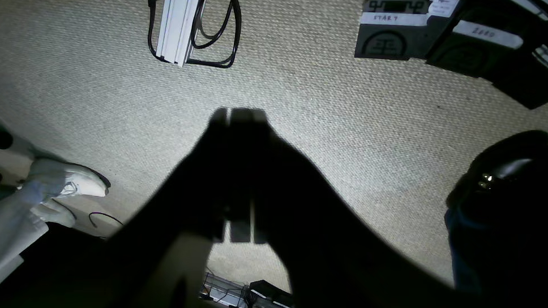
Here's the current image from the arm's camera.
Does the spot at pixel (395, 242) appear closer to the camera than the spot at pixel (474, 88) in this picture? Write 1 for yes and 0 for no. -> 0
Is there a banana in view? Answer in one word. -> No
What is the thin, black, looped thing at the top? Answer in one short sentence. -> It is a black cable.
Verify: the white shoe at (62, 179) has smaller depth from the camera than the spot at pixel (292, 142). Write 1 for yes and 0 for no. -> 0
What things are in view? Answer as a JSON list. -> ["carpet", "white shoes", "black cables", "dark boxes with white labels", "white ridged object", "dark gripper"]
